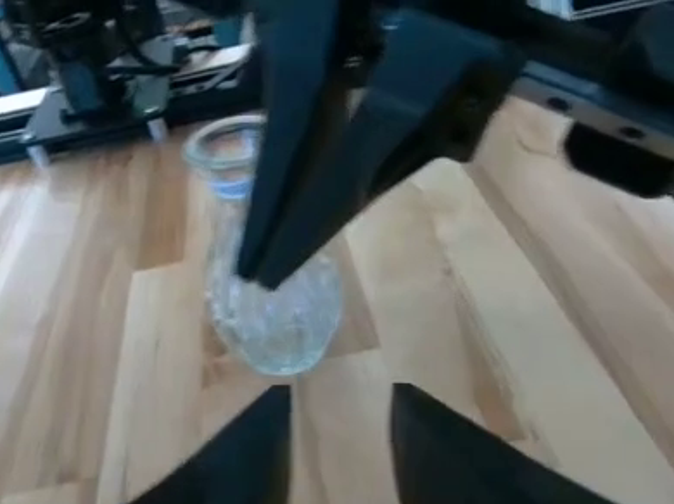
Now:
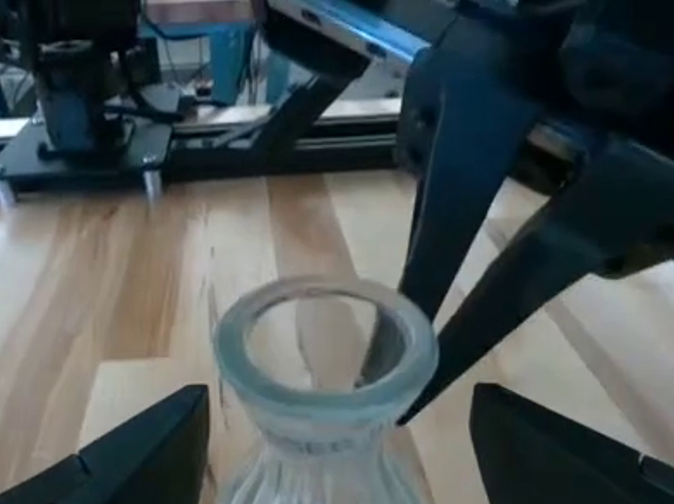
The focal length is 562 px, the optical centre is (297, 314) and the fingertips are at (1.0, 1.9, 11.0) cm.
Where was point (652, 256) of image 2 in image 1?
[476, 115]
